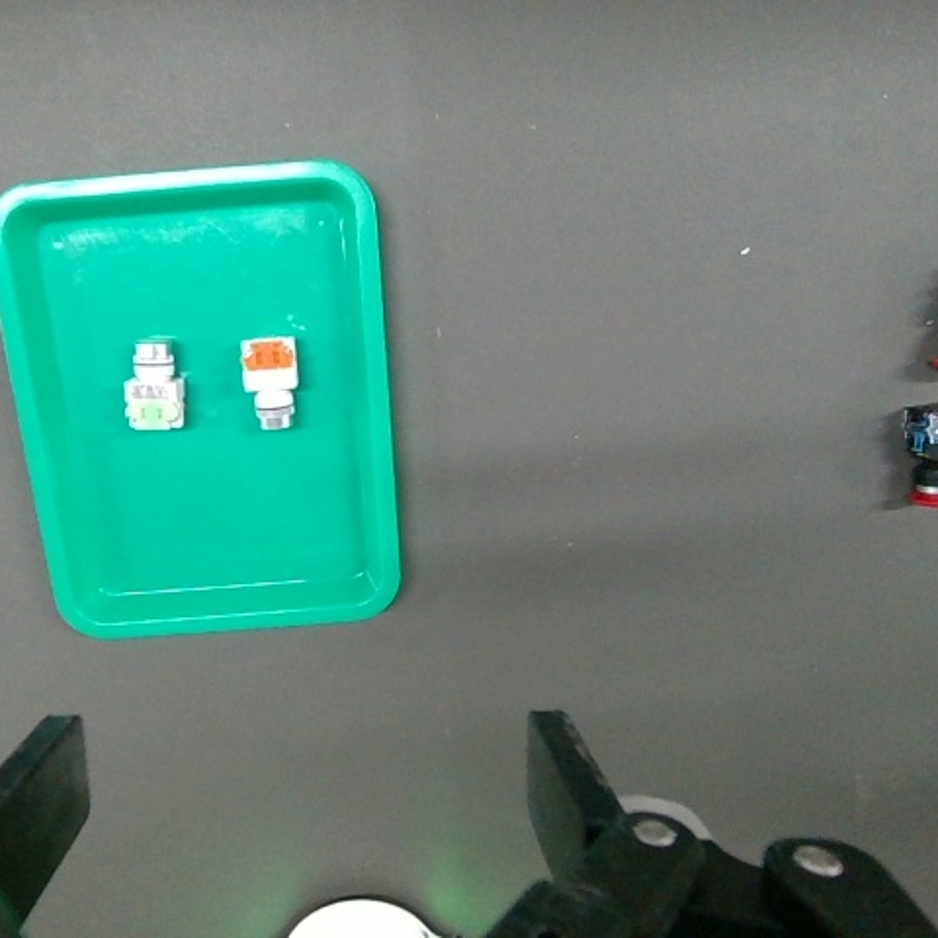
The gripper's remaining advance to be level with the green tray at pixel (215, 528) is 43 centimetres.
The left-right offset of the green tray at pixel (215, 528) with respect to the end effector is 10 centimetres left.
